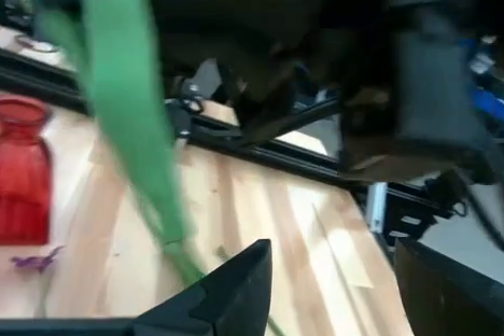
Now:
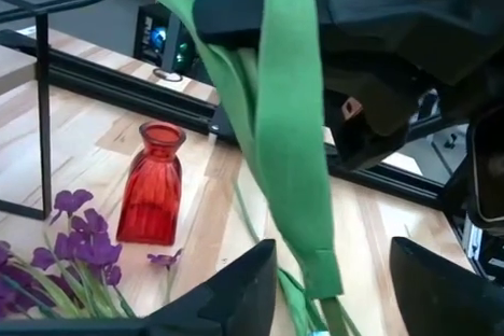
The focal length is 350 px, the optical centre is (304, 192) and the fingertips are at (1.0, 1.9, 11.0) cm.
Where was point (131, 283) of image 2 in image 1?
out of view
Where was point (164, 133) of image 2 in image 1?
[21, 109]
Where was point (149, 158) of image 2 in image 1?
[4, 141]
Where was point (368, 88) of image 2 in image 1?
[231, 55]
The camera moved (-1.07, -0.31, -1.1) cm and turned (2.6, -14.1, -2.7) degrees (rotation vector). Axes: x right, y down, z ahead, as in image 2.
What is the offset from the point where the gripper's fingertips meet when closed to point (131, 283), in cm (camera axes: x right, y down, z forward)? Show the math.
Same point in image 1: out of view, so can't triangulate
Depth by eye ≈ 29.3 cm
Right of the camera = (x - centre x) * depth / focal length = (131 - 304) * 29.3 / 350 = -14.5 cm
Down from the camera = (y - centre y) * depth / focal length = (283 - 192) * 29.3 / 350 = 7.6 cm
From the fingertips = (right, down, depth) - fingertips = (-14.5, 7.6, 29.3) - (1.0, 1.9, 11.0) = (-15.5, 5.7, 18.3) cm
Between the fingers? no
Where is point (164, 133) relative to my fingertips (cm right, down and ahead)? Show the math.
Same point in image 1: (21, 109)
Lens distortion: small, but the point shifts too little to triangulate reliably
Depth by eye ≈ 29.6 cm
Right of the camera ≈ -12.0 cm
Down from the camera ≈ -5.1 cm
From the fingertips = (right, down, depth) - fingertips = (-12.0, -5.1, 29.6) - (1.0, 1.9, 11.0) = (-13.0, -7.0, 18.6) cm
Between the fingers? no
